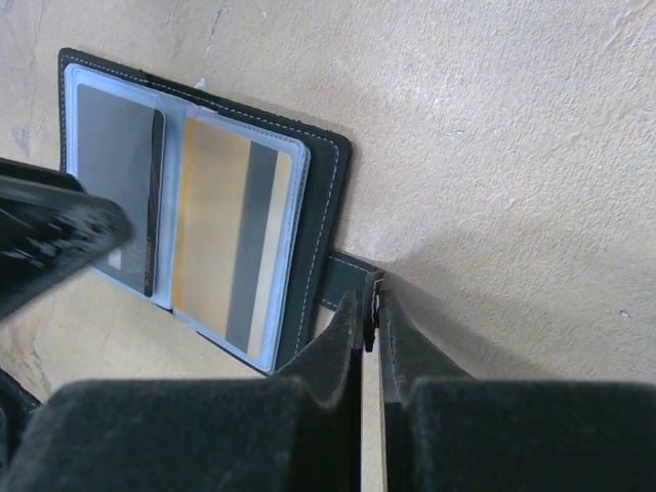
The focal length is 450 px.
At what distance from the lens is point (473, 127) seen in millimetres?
130

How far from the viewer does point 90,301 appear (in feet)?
0.861

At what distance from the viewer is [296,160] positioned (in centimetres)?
15.6

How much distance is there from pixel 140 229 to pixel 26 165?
0.155 feet

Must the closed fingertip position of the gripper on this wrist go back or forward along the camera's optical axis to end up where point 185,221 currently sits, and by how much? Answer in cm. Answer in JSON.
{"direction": "forward", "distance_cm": 4.2}

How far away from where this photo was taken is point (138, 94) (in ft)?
0.628

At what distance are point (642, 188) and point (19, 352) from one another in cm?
37.3

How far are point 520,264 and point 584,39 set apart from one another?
0.064m

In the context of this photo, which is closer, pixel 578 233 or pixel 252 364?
pixel 578 233

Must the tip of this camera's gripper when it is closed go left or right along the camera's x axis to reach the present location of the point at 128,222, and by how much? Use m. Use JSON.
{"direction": "left", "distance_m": 0.071}

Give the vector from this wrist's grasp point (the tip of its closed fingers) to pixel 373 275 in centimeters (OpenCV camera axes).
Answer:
(0.1, -0.8, 0.3)

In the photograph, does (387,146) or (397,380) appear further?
(387,146)

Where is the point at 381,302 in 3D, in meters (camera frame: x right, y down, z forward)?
(0.016, 0.017, 0.131)

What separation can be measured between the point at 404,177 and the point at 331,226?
0.102 ft

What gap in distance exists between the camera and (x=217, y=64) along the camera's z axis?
17.7cm

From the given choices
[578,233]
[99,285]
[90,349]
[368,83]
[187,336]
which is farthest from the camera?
[90,349]

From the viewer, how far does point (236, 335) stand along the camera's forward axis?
189 millimetres

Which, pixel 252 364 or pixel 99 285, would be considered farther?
pixel 99 285

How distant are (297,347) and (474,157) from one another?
96 mm

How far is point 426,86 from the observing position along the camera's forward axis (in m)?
0.135

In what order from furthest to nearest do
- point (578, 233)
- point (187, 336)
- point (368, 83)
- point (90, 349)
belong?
point (90, 349) > point (187, 336) > point (368, 83) > point (578, 233)

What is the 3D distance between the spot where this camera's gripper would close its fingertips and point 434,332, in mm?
25

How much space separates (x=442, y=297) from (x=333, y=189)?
52 millimetres

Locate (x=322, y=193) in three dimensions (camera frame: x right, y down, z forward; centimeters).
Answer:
(-0.2, -1.8, 15.5)

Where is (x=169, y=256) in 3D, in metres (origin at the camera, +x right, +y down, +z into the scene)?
(-0.068, 0.005, 0.200)

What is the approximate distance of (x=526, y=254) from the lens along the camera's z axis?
0.129 meters

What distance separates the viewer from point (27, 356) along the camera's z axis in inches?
12.59
